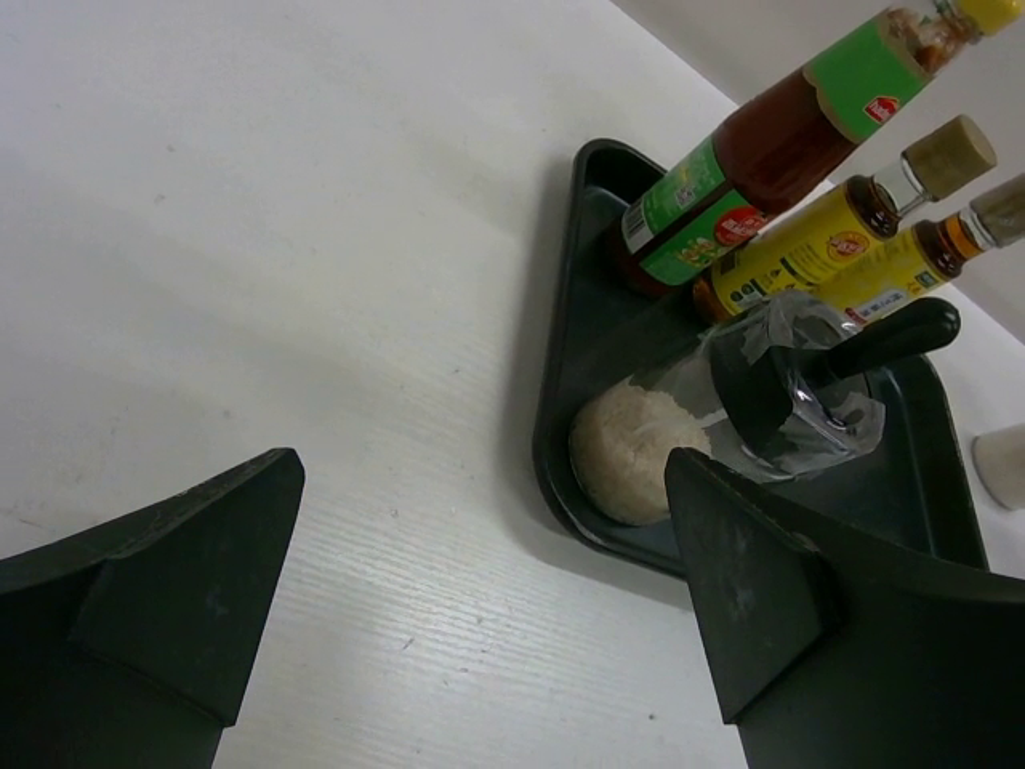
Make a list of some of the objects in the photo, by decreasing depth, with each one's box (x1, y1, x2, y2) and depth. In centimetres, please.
1. white cup: [972, 425, 1025, 509]; 48.4 cm
2. black plastic tray: [533, 139, 988, 577]; 43.0 cm
3. yellow label bottle: [692, 115, 996, 322]; 31.0 cm
4. red sauce bottle: [604, 0, 1022, 296]; 26.8 cm

